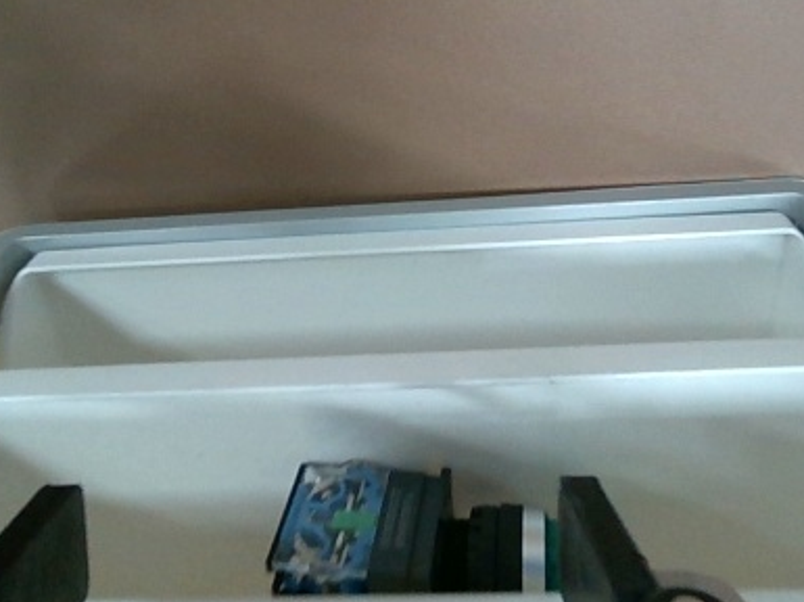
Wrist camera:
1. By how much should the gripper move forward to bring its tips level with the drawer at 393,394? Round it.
Looks like 0.03 m.
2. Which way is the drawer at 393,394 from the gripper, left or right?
I'm going with right.
